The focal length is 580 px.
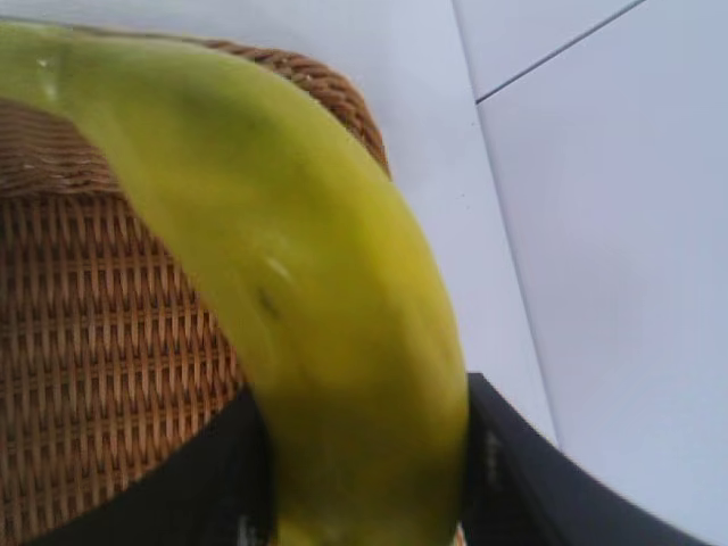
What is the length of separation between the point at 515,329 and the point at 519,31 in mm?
207

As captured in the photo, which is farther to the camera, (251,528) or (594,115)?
(594,115)

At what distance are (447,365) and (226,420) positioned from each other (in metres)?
0.037

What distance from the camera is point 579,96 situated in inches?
15.37

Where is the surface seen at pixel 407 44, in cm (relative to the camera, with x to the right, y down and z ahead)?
(2.6, -14.1, 38.3)

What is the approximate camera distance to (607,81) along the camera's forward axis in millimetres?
377

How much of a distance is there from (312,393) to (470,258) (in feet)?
1.067

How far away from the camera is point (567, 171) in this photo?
403 millimetres

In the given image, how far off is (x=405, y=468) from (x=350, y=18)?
324 millimetres

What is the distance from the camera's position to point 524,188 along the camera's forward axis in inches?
16.77

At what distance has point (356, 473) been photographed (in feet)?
0.284

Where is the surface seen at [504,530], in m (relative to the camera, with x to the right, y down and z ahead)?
(0.019, 0.038, 0.083)

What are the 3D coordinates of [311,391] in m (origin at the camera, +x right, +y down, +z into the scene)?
(-0.008, 0.019, 0.083)

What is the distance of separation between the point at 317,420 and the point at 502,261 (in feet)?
1.139

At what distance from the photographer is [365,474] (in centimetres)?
8.7

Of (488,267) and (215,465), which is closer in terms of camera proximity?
(215,465)

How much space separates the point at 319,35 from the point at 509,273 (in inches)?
8.07

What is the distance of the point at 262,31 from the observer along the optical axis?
32.0 cm

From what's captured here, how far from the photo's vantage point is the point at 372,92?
1.182 feet

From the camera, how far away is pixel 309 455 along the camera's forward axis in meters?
0.086

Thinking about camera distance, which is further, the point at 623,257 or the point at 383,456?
the point at 623,257
